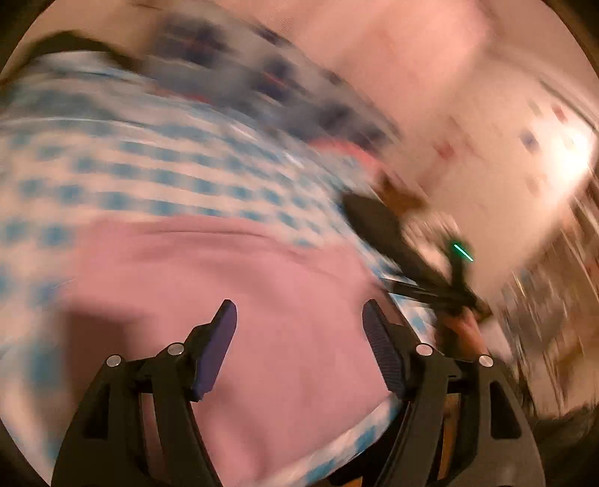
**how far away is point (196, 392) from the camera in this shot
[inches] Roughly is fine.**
The camera sees point (196, 392) at a depth of 2 in.

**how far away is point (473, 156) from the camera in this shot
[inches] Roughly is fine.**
The camera sees point (473, 156) at a depth of 50 in.

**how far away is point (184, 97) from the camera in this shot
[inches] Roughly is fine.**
The camera sees point (184, 97) at a depth of 23 in.

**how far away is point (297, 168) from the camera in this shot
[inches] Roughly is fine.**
The camera sees point (297, 168) at a depth of 32 in.

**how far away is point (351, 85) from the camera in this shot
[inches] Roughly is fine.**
The camera sees point (351, 85) at a depth of 41 in.

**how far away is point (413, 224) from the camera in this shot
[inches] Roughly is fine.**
The camera sees point (413, 224) at a depth of 35 in.

